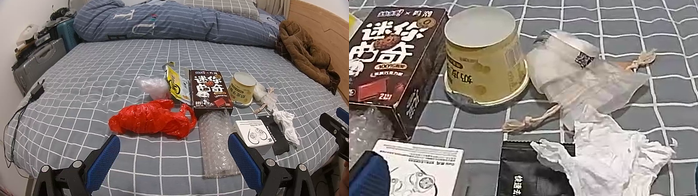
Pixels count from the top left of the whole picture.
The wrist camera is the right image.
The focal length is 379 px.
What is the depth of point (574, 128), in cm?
31.4
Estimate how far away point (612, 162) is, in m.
0.275
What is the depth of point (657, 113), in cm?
34.9
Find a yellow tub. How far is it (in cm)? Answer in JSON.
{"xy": [485, 51], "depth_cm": 31.8}
